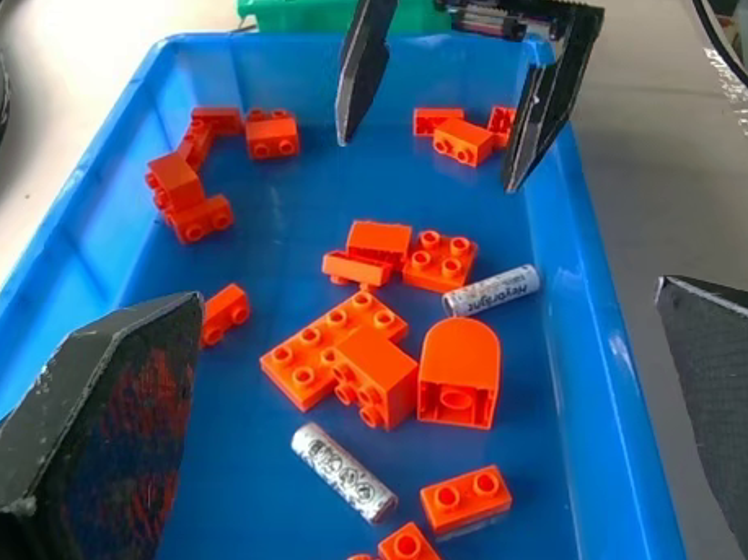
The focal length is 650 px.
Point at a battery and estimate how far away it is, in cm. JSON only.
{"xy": [334, 464], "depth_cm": 23.6}
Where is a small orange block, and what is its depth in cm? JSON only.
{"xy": [408, 552], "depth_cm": 21.6}
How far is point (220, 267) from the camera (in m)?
0.321
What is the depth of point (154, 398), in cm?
7.9
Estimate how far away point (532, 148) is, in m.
0.266
